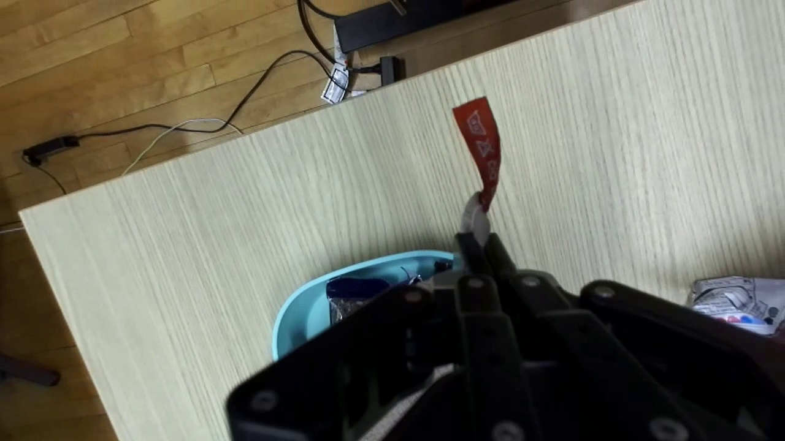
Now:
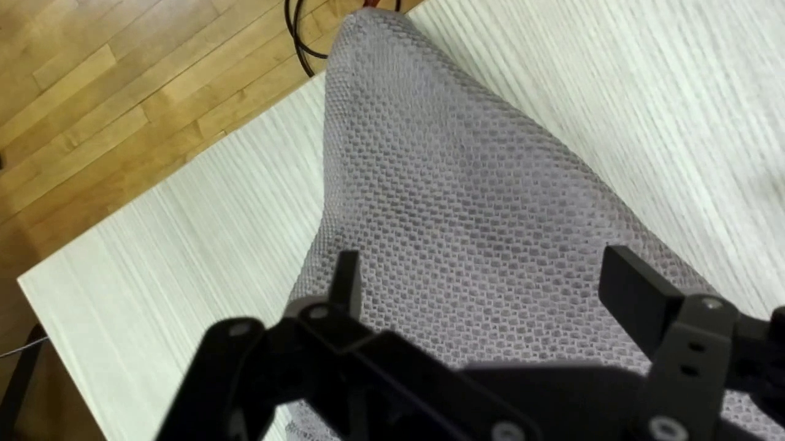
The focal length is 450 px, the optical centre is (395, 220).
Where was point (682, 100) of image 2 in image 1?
[610, 200]
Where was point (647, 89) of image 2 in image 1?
[588, 185]
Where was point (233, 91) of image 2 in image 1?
[225, 26]
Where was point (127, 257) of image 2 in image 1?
[130, 216]
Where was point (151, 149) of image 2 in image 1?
[129, 65]
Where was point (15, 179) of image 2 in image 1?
out of view
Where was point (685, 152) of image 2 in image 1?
[603, 239]
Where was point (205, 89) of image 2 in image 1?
[196, 17]
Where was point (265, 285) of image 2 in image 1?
[252, 266]
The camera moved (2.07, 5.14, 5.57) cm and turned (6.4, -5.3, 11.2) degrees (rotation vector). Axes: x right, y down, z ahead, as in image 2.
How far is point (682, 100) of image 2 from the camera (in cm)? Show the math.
In image 1: (610, 200)
Lens distortion: small
Corrected for the turn = (610, 200) rotated by (-6.4, 5.3, -11.2) degrees = (659, 203)
Parallax in y = 203 - 100 = 103 px
Pixels from centre = 203 - 220 = -17 px
Depth = (focal length * move down - pixels from centre * move ahead) / parallax = (450 * 5.14 - (-17) * 5.57) / 103 = (2313 - (-94.69)) / 103 = 2407.69 / 103 = 23.4 cm
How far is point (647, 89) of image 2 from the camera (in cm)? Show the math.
In image 1: (588, 185)
Lens distortion: small
Corrected for the turn = (588, 185) rotated by (-6.4, 5.3, -11.2) degrees = (631, 192)
Parallax in y = 192 - 89 = 103 px
Pixels from centre = 192 - 220 = -28 px
Depth = (focal length * move down - pixels from centre * move ahead) / parallax = (450 * 5.14 - (-28) * 5.57) / 103 = (2313 - (-155.96)) / 103 = 2468.96 / 103 = 24.0 cm
